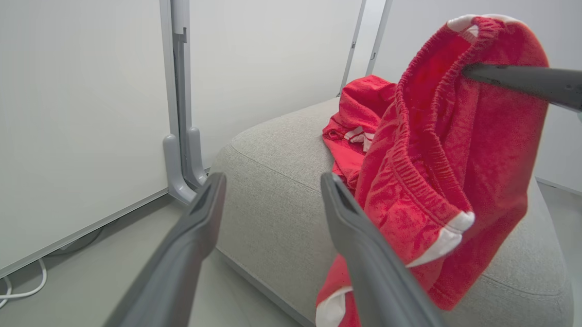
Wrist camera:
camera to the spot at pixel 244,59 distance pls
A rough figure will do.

Roughly 78 centimetres from the viewpoint.

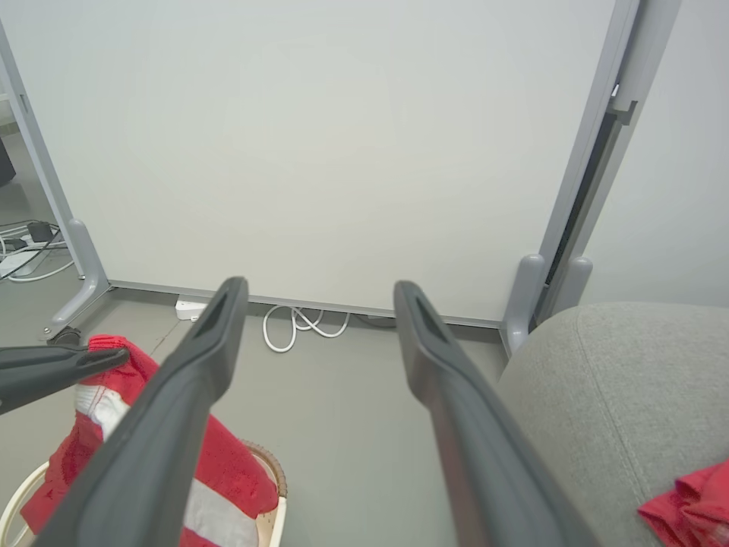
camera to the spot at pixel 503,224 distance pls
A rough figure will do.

Roughly 67 centimetres from the viewpoint.

